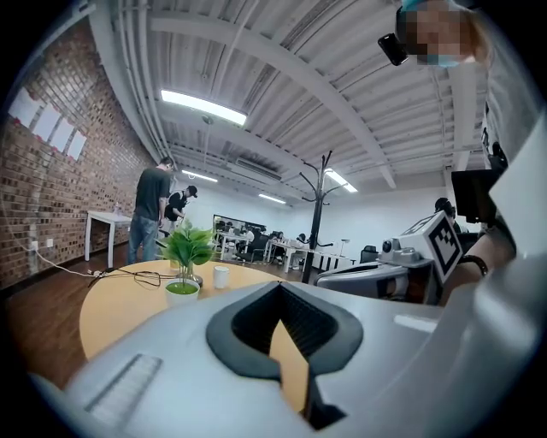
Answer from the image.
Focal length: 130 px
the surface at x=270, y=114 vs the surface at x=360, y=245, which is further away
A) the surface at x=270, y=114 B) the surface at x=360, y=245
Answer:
B
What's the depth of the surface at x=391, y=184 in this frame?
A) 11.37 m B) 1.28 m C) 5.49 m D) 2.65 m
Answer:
D
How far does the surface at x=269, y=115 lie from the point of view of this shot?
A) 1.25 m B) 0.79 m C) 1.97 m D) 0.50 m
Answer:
C
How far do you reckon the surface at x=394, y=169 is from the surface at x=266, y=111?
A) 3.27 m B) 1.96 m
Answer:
A
